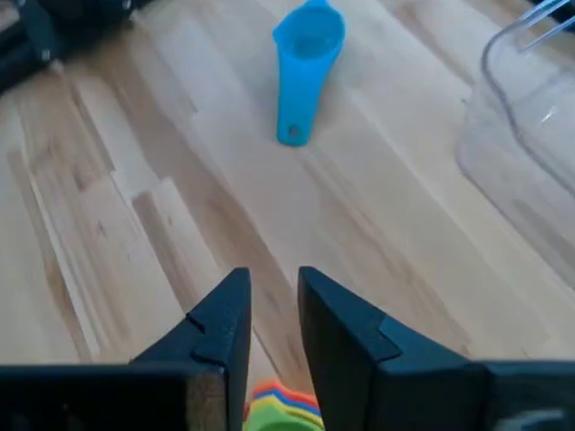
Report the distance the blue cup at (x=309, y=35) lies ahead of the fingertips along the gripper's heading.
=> 30 centimeters
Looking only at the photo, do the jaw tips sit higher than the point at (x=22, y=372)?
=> yes
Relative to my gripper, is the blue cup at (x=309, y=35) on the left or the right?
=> right
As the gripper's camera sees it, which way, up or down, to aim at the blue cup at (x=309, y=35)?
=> up
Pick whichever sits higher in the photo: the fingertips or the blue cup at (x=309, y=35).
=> the blue cup at (x=309, y=35)
